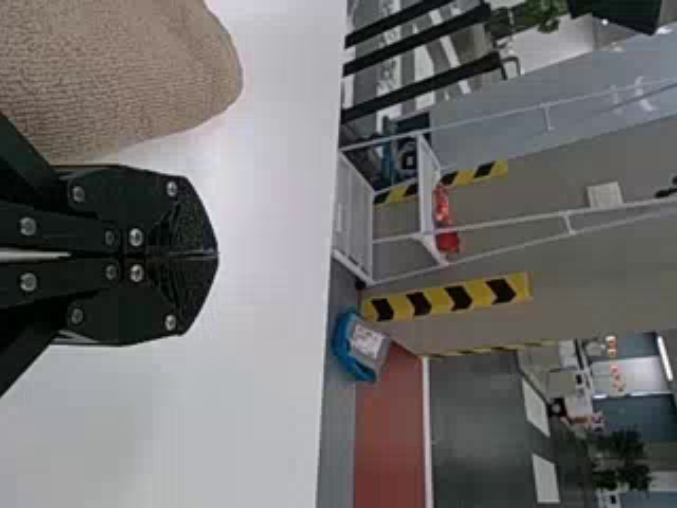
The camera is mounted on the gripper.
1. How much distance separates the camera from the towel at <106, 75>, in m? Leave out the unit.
0.21
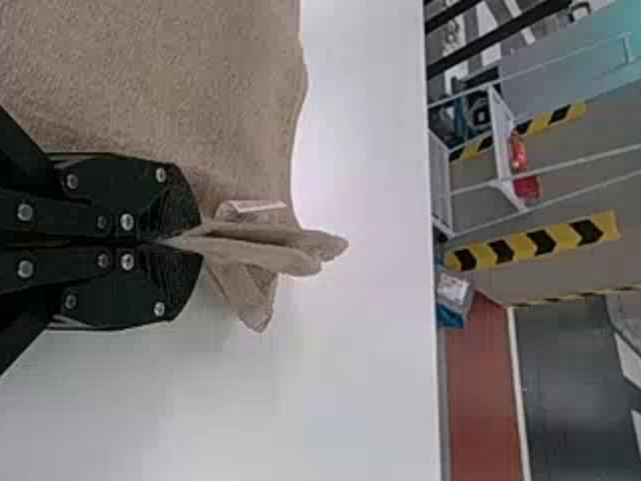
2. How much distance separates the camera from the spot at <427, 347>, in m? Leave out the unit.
0.39
